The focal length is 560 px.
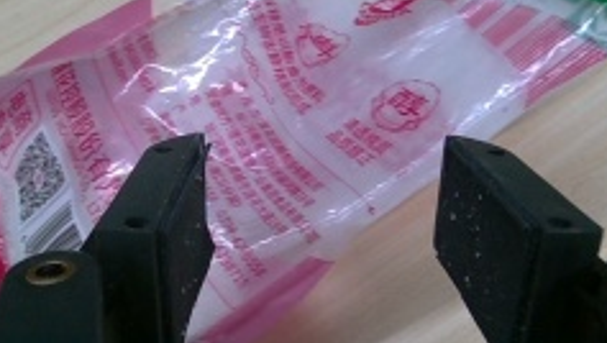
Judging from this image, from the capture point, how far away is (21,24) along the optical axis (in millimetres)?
250

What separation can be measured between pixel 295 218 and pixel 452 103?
5.2 centimetres

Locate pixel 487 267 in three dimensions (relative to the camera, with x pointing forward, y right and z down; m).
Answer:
(0.089, 0.029, 0.015)

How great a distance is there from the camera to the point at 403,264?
0.173 meters

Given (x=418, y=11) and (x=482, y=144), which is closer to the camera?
(x=482, y=144)

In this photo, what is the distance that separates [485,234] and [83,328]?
61mm

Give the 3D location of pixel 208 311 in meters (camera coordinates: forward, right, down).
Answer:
(0.139, -0.024, 0.035)

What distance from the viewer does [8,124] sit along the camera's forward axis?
0.174 meters

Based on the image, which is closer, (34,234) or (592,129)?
(34,234)

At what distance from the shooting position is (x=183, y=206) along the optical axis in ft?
0.281

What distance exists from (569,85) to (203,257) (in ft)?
0.528

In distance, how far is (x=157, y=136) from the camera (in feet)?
0.512

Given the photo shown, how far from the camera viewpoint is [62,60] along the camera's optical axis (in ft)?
0.618

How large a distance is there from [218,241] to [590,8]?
0.119m

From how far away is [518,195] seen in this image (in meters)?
0.085

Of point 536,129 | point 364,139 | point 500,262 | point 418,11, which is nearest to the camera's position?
point 500,262

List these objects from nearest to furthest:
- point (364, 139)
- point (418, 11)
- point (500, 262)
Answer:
point (500, 262)
point (364, 139)
point (418, 11)

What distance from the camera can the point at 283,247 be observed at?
0.136 metres

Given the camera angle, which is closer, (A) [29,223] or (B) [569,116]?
(A) [29,223]

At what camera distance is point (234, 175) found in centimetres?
14.9

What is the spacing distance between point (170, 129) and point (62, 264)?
0.090 metres

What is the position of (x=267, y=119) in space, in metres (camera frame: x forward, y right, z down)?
(0.160, -0.010, -0.015)

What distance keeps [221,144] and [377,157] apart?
0.143 feet
